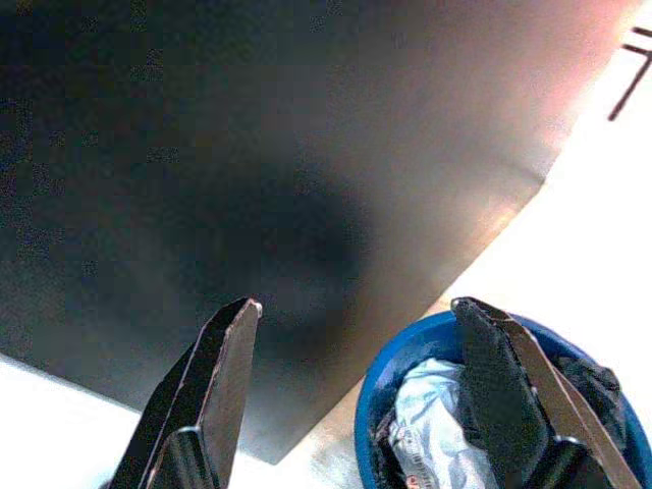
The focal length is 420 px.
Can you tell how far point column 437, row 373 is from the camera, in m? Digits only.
0.573
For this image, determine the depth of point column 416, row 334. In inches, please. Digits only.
20.0
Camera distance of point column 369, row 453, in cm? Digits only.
46.2
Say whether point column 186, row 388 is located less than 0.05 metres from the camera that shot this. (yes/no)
no
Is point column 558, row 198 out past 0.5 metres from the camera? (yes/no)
yes
